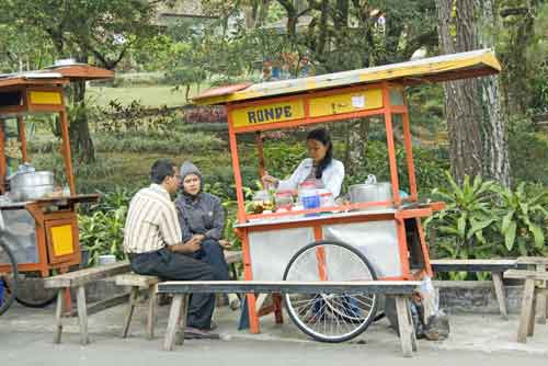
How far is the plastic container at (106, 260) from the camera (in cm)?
921.1
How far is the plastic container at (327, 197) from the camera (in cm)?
714.1
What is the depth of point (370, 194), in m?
6.99
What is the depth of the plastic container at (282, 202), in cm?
759.0
